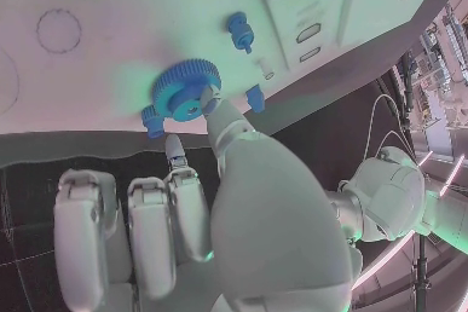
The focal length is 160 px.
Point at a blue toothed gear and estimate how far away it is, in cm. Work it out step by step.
Pixel: (177, 93)
Endpoints: (165, 116), (205, 60)
Apparent span = √((205 - 165)² + (116 - 60)²) = 69 px
True span ≈ 5.2 cm
Distance = focal length × true span / apparent span = 160 × 5.2 / 69 = 12.1 cm
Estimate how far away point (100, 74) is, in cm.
8.1
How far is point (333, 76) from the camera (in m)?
0.259
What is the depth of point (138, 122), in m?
0.158
